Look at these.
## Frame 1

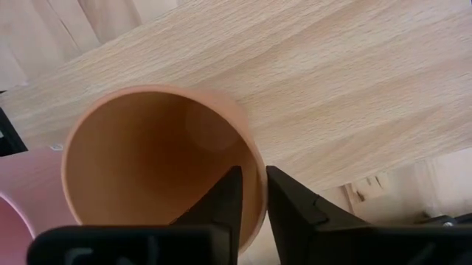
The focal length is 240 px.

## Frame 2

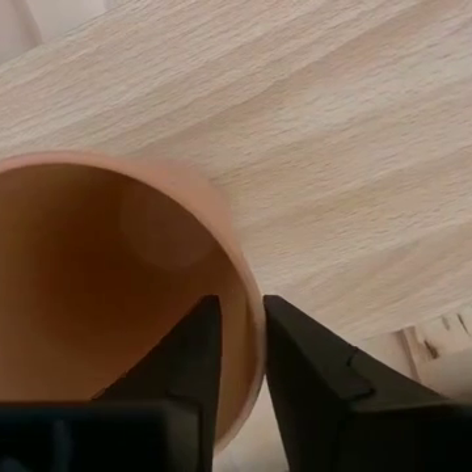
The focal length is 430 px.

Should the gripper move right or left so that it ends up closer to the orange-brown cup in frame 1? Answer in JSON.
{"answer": "left"}
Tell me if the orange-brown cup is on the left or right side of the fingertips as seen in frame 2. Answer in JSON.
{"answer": "left"}
